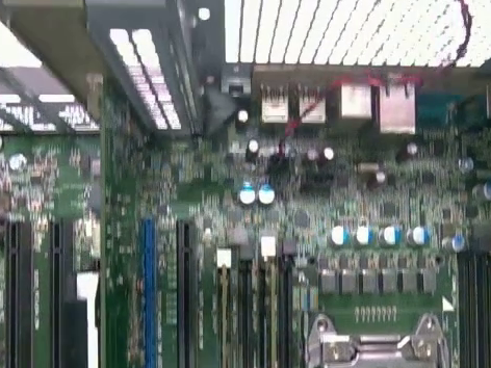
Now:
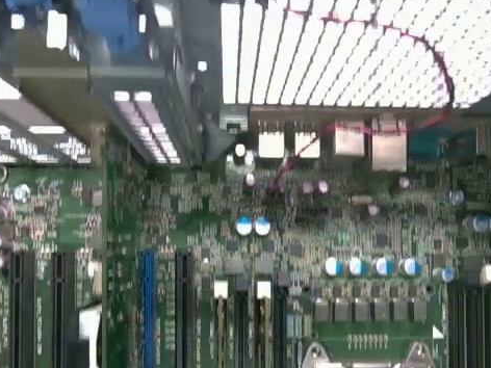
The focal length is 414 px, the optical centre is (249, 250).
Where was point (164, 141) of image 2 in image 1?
[165, 102]
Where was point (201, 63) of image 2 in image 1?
[202, 11]
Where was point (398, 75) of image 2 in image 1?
[409, 24]
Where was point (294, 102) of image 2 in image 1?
[299, 60]
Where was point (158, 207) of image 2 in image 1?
[159, 176]
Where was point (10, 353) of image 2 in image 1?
[7, 328]
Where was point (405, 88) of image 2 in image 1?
[414, 42]
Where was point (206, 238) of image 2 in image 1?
[208, 208]
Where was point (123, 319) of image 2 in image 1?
[123, 283]
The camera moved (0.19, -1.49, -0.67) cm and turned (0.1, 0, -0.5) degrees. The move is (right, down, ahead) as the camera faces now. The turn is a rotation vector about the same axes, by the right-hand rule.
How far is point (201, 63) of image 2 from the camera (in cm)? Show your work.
In image 1: (202, 11)
Lens distortion: small
Without the rotation = (202, 11) rotated by (-0.1, 0, 0.5) degrees = (204, 12)
Disparity in y = 12 - 63 = -51 px
Pixels from centre = 12 - 250 = -238 px
Depth = (focal length * move down - pixels from centre * move ahead) / disparity = (414 * (-1.49) - (-238) * (-0.67)) / (-51) = (-616.86 - 159.46) / (-51) = -776.32 / (-51) = 15.2 cm
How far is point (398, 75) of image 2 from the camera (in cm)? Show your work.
In image 1: (409, 24)
Lens distortion: small
Without the rotation = (409, 24) rotated by (-0.1, 0, 0.5) degrees = (411, 26)
Disparity in y = 26 - 75 = -49 px
Pixels from centre = 26 - 250 = -224 px
Depth = (focal length * move down - pixels from centre * move ahead) / disparity = (414 * (-1.49) - (-224) * (-0.67)) / (-49) = (-616.86 - 150.08) / (-49) = -766.94 / (-49) = 15.7 cm
